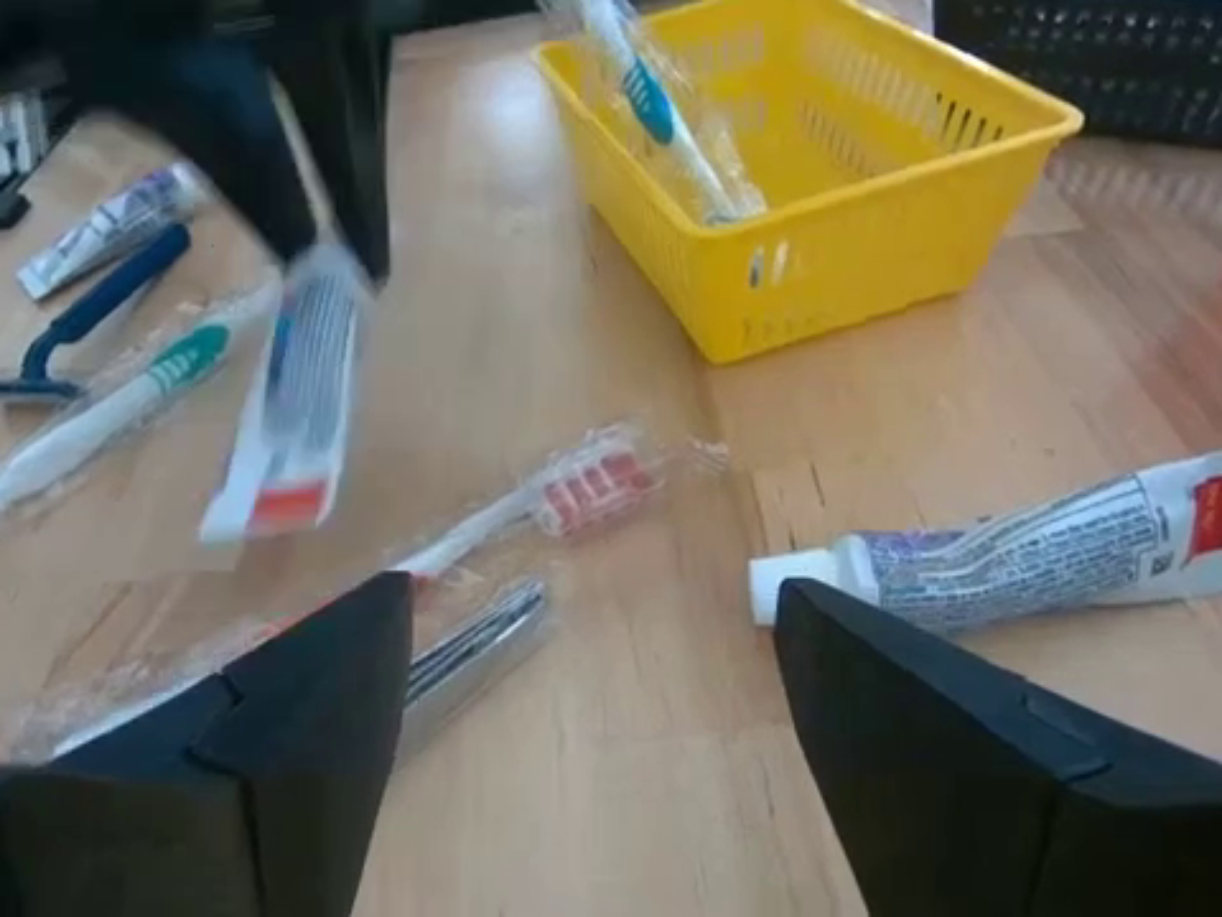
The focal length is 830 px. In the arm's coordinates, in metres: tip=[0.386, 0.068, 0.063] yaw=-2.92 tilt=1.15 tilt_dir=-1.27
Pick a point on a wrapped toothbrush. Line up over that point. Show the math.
Wrapped toothbrush: at (647, 105)
Where the gripper would land: (653, 836)
Gap right in the image ~ 0.024 m
Gap up in the image ~ 0.221 m
Image right, in the arm's axes = (cos(yaw), sin(yaw)) = (cos(-2.92), sin(-2.92)) = (-0.976, -0.220)
Image up, in the arm's axes = (-sin(yaw), cos(yaw)) = (0.220, -0.976)
Move = gap right * image right + gap up * image up = 0.024 * (-0.976, -0.220) + 0.221 * (0.220, -0.976) = (0.025, -0.221) m
New position = tip + move = (0.386, 0.068) + (0.025, -0.221) = (0.411, -0.153) m
Length of the move = sqrt(0.025**2 + (-0.221)**2) = 0.222 m
Lined up already (within 0.02 m)? 0.222 >= 0.02, so no
